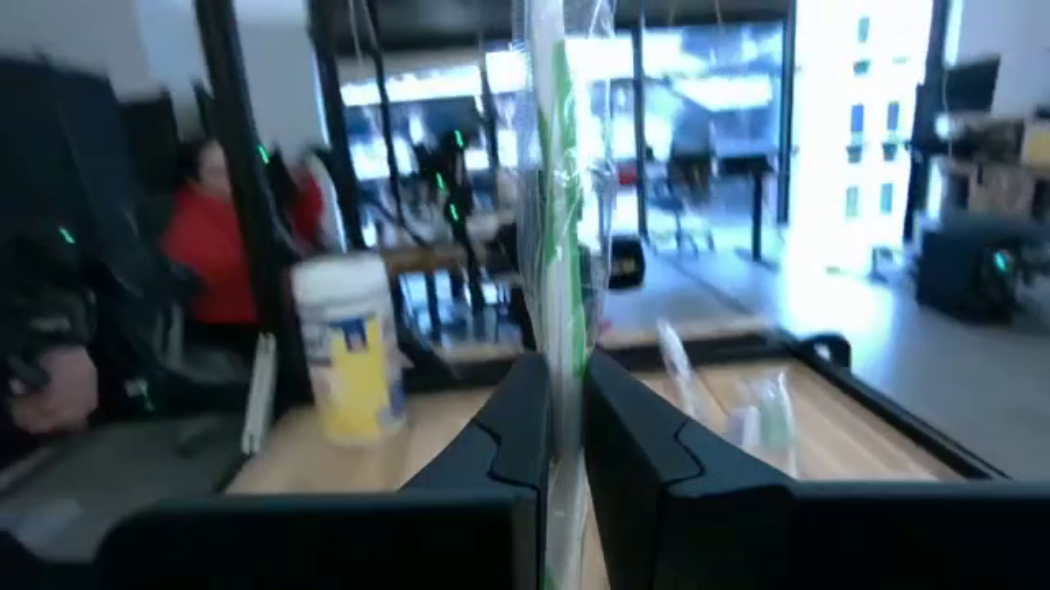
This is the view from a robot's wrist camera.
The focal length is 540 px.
how long the white lid at (333,277) in real life
(a) 52 millimetres (b) 101 millimetres

(b)

What is the distance between the camera and the white lid at (333,277)?
(a) 352 millimetres (b) 584 millimetres (c) 212 millimetres

(b)

